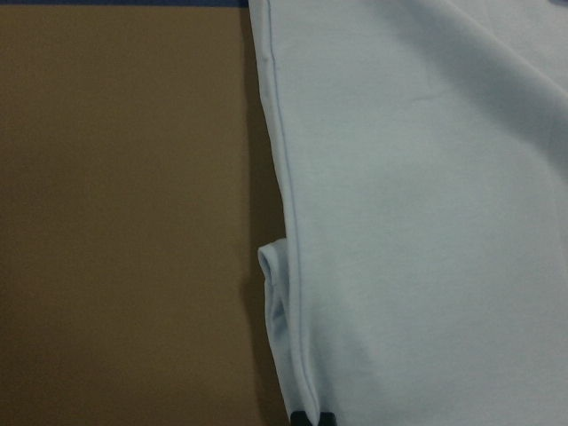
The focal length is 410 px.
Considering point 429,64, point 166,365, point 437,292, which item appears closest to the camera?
point 166,365

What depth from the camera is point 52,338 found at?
151 mm

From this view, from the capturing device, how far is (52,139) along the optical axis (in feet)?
0.571

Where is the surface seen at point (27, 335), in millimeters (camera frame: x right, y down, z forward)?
(-94, 44, 151)

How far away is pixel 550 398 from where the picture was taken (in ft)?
0.564

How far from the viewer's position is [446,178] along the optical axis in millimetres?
195

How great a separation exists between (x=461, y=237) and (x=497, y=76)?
0.095m

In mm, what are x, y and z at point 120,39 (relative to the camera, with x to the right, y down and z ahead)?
(-77, -83, 193)

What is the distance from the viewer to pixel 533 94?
0.219 metres

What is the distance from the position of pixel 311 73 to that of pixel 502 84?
104 mm

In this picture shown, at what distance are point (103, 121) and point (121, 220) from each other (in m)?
0.046

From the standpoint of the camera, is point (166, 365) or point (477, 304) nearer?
point (166, 365)

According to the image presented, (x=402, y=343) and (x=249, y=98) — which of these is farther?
(x=249, y=98)

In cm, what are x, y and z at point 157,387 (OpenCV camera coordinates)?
(-4.7, 6.3, 15.2)

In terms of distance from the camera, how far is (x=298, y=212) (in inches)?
6.98

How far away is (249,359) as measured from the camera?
16.0cm

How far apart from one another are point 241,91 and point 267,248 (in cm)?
7.9

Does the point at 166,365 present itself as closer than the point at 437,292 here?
Yes

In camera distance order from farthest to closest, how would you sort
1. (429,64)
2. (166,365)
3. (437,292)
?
(429,64) > (437,292) > (166,365)

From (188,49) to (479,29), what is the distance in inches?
6.24

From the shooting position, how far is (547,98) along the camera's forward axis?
0.219 meters

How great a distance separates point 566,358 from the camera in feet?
0.585

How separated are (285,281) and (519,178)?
0.424ft
